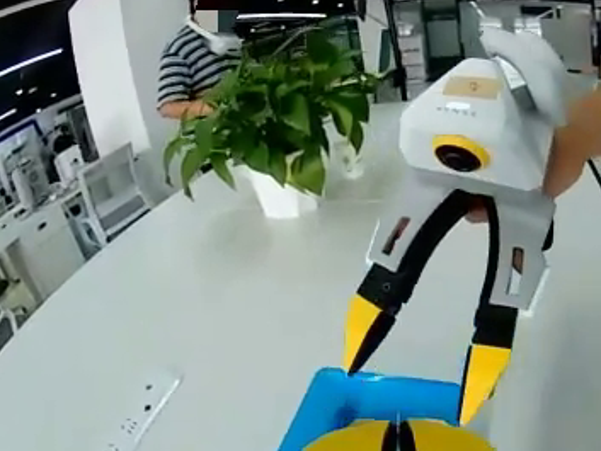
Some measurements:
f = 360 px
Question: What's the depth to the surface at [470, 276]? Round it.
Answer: about 41 cm

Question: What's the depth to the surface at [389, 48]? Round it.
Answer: about 173 cm

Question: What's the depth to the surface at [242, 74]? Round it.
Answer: about 62 cm

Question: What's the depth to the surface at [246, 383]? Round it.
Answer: about 36 cm

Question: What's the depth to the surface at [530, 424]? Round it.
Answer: about 21 cm

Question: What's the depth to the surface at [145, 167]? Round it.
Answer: about 282 cm

